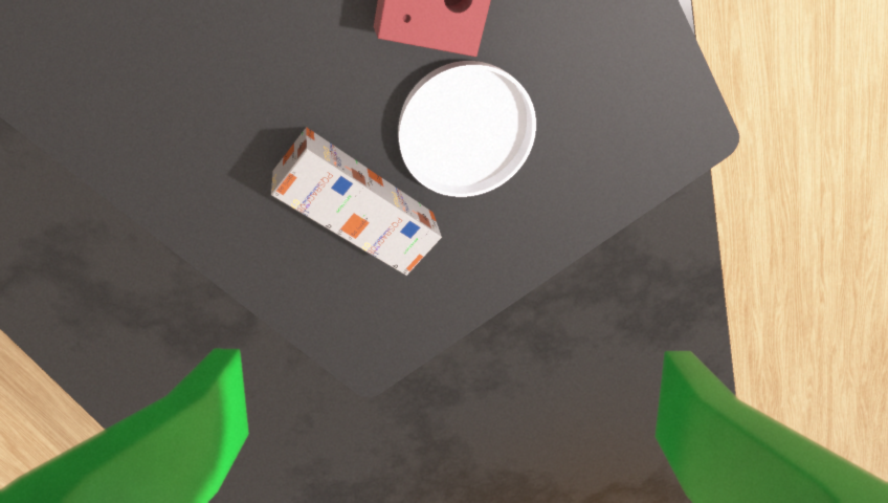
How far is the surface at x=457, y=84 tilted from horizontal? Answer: 0 degrees
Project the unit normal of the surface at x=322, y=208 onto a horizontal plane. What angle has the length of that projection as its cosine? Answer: 90 degrees
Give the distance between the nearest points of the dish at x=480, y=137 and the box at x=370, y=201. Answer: 0.017 metres
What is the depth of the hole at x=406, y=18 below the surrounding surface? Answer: 0.003 metres
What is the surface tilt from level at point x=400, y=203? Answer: 89 degrees
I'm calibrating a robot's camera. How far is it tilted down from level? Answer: 55 degrees
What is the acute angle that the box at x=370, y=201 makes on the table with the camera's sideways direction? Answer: 41 degrees
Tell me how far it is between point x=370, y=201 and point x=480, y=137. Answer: 0.091 metres
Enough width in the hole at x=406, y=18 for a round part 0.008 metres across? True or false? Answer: false
